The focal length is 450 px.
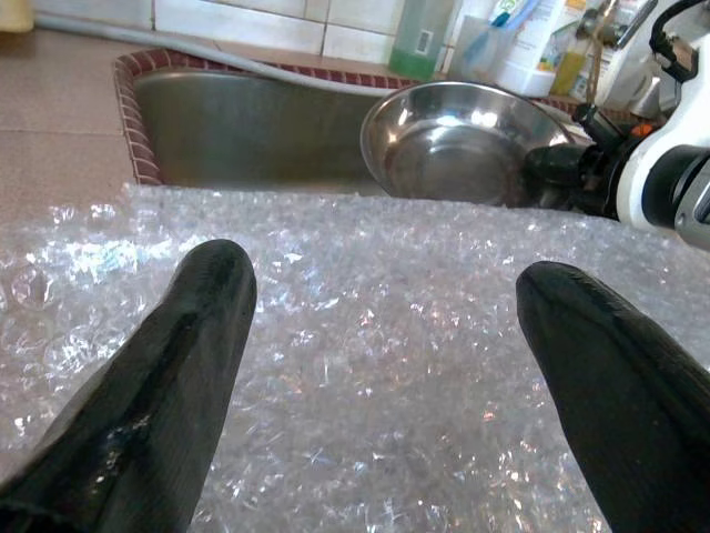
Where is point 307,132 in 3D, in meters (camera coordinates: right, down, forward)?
(-0.055, -0.153, 0.500)

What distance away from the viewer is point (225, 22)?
0.479 m

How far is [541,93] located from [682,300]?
540 millimetres

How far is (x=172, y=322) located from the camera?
0.226 feet

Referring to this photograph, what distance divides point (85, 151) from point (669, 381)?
0.899 ft

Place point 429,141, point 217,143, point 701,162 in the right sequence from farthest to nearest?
point 217,143, point 429,141, point 701,162

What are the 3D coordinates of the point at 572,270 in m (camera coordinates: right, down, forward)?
(0.046, 0.000, 0.095)

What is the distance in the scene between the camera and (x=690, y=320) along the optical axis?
0.617ft

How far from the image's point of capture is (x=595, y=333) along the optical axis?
0.077 m

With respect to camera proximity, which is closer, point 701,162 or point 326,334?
point 326,334

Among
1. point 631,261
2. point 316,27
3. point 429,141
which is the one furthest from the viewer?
point 316,27

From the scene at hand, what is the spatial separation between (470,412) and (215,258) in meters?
0.083

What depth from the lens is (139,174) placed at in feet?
0.769

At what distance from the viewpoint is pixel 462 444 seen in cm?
11.9

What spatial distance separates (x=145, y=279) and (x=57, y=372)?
3.2cm

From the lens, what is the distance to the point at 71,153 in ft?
0.776

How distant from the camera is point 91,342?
114 mm

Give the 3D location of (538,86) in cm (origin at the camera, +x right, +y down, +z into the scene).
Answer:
(26.1, -26.4, 63.8)

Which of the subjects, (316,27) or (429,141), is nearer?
(429,141)

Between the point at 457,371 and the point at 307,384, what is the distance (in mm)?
47

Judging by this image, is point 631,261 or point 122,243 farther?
point 631,261

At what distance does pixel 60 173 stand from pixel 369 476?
8.32 inches

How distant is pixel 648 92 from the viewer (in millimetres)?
729
